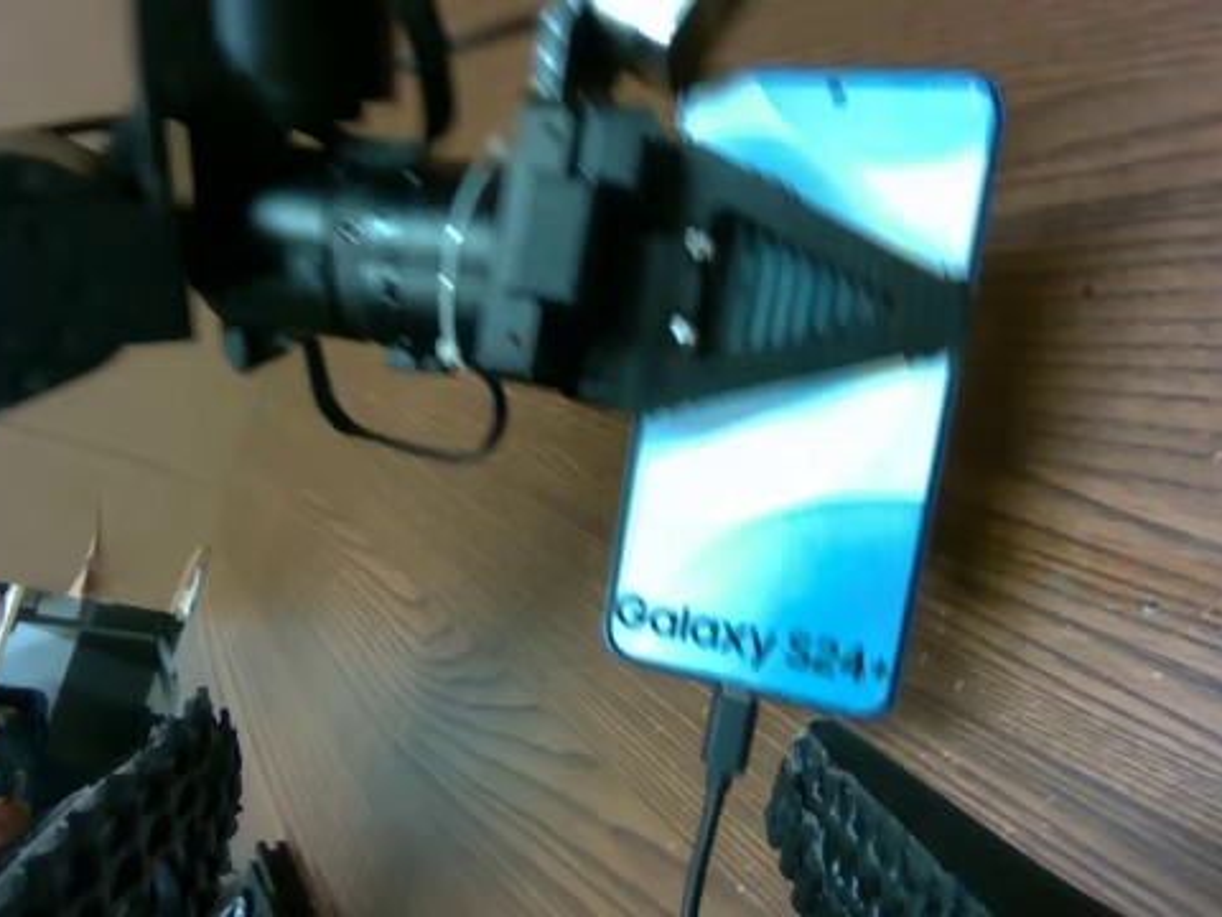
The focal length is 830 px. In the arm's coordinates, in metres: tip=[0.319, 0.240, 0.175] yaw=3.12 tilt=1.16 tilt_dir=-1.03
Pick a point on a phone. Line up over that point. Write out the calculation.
Phone: at (782, 472)
Spot straight below the gripper: (1111, 818)
Gap right in the picture ≈ -0.028 m
Gap up in the picture ≈ 0.078 m
Picture right, in the arm's axes = (cos(yaw), sin(yaw)) = (cos(3.12), sin(3.12)) = (-1.000, 0.022)
Picture up, in the arm's axes = (-sin(yaw), cos(yaw)) = (-0.022, -1.000)
Move = gap right × picture right + gap up × picture up = -0.028 × (-1.000, 0.022) + 0.078 × (-0.022, -1.000) = (0.026, -0.079) m
Goal = tip + move = (0.319, 0.240) + (0.026, -0.079) = (0.345, 0.161) m
Distance to move = √(0.026² + (-0.079)²) = 0.083 m
Already lined up (within 0.02 m)? 0.083 ≥ 0.02, so no
